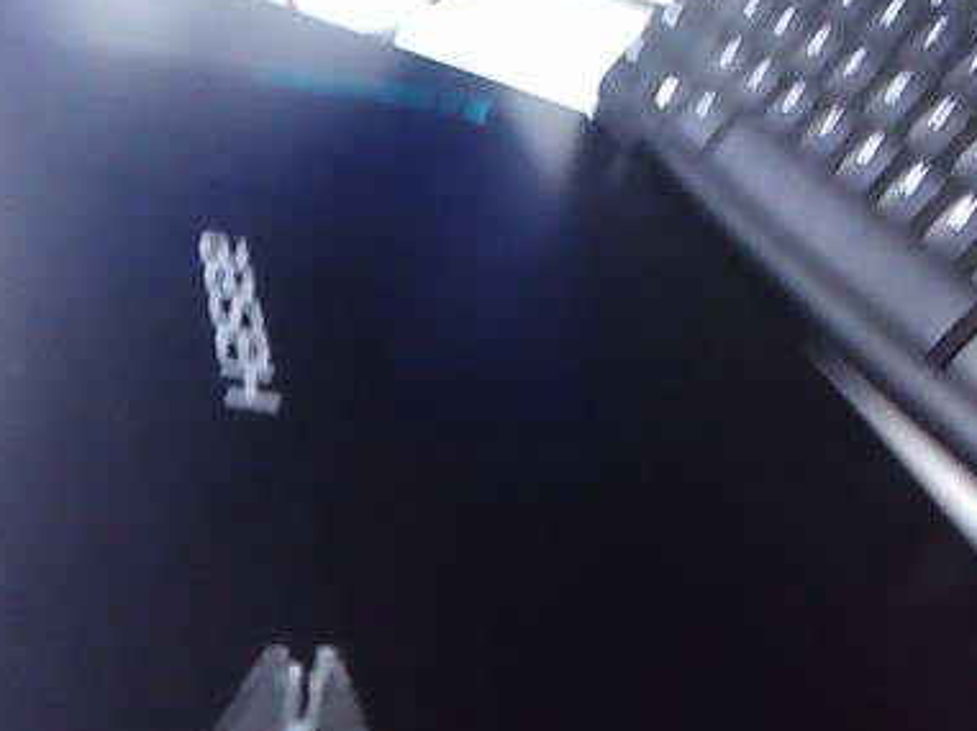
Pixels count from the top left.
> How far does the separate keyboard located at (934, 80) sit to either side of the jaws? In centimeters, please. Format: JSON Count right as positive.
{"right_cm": 15.6}
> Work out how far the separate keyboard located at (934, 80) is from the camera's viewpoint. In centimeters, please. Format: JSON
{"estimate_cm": 33.9}
